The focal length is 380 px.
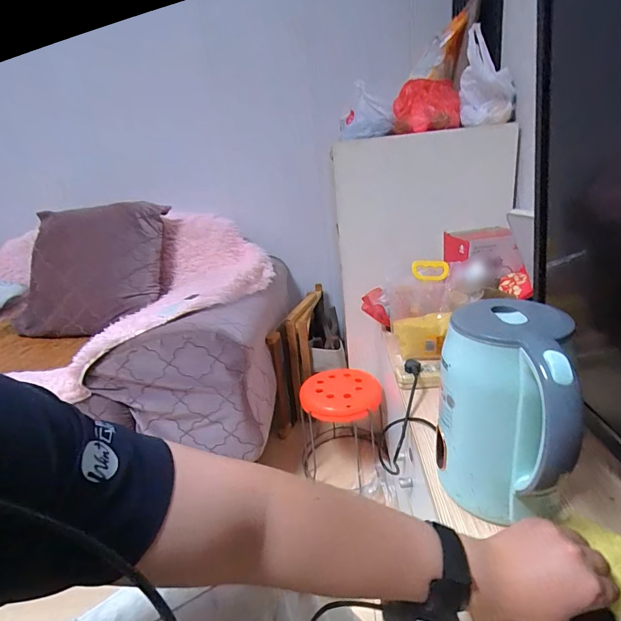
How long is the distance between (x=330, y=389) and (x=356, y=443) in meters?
0.347

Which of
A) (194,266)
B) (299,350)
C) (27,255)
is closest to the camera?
(299,350)

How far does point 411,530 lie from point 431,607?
0.218 ft

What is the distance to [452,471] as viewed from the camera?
0.499 metres

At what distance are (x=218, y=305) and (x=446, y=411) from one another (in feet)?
2.502

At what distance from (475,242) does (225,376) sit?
2.337 ft

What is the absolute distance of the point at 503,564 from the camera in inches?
13.70

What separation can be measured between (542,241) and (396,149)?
0.661 m

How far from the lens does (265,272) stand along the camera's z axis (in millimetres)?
1434

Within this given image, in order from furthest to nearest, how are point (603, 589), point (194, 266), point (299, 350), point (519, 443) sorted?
1. point (194, 266)
2. point (299, 350)
3. point (519, 443)
4. point (603, 589)

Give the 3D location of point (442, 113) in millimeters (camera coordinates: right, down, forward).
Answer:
(367, -548, 1055)

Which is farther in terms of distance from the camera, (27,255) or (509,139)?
(27,255)

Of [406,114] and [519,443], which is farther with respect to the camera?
[406,114]

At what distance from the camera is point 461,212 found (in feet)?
4.452

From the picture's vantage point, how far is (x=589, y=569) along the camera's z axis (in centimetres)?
32.5

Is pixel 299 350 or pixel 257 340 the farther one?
pixel 299 350

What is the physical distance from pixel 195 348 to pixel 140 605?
2.043 ft

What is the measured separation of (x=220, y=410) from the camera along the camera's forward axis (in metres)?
0.985

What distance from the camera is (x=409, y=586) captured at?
319 millimetres

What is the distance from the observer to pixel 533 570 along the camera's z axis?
337 mm

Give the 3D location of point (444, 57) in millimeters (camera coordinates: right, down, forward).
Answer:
(441, -833, 1254)

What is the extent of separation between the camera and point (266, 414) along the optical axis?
42.61 inches

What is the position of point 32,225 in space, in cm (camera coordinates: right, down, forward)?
(-144.8, -44.1, 197.8)
